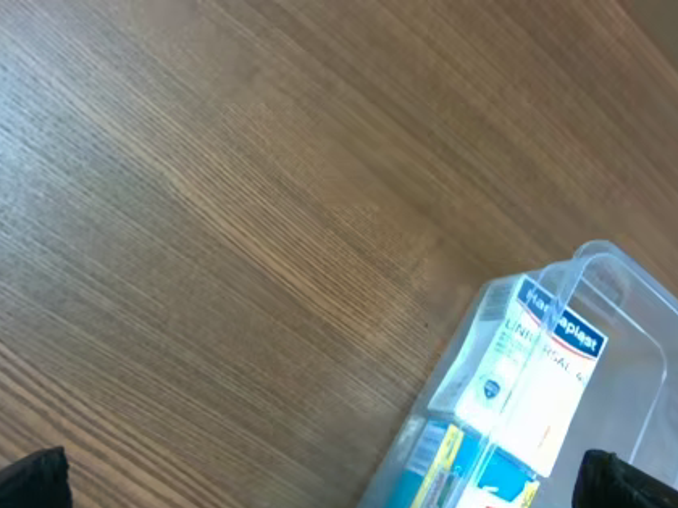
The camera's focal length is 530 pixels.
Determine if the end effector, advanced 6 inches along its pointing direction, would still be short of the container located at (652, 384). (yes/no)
yes

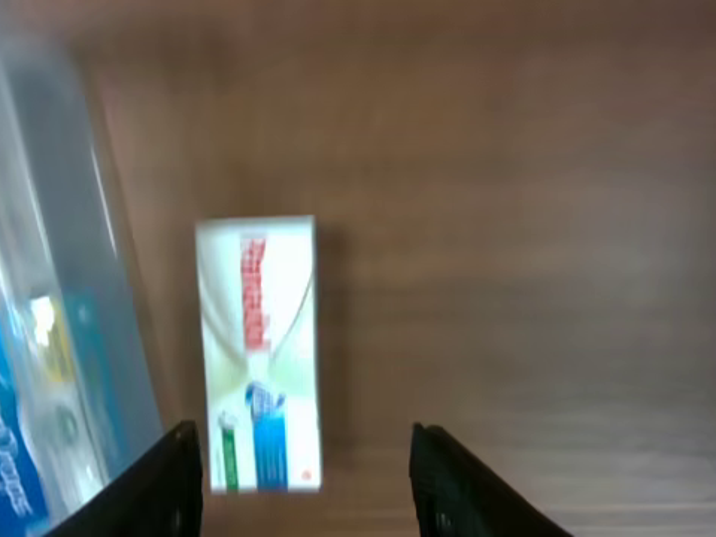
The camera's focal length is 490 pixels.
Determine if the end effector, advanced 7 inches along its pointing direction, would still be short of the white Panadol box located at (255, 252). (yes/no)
no

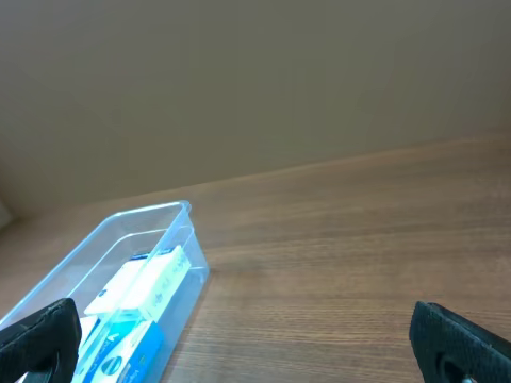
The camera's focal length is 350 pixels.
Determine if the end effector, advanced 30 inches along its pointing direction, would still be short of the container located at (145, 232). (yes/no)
no

